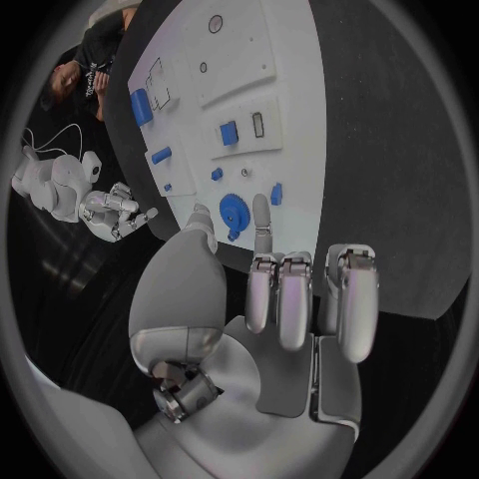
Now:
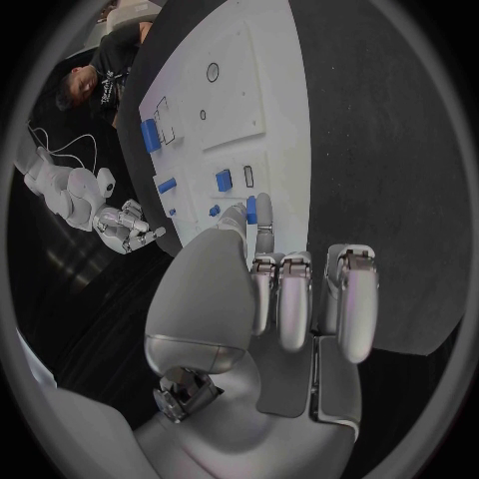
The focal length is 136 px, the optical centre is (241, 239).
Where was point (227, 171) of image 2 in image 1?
[232, 123]
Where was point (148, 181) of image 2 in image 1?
[139, 162]
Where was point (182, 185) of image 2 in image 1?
[178, 152]
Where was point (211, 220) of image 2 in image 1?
[212, 186]
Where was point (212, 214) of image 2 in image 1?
[214, 177]
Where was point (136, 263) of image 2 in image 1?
[131, 259]
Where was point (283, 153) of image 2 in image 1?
[296, 97]
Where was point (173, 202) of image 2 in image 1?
[167, 175]
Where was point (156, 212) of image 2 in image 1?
[148, 193]
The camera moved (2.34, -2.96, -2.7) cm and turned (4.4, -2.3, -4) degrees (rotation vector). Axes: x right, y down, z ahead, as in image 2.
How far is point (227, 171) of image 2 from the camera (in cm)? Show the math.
Match in image 1: (232, 123)
Lens distortion: too large to triangulate
Depth: about 18.2 cm
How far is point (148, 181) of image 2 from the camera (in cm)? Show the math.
Match in image 1: (139, 162)
Lens distortion: too large to triangulate
Depth: about 38.2 cm
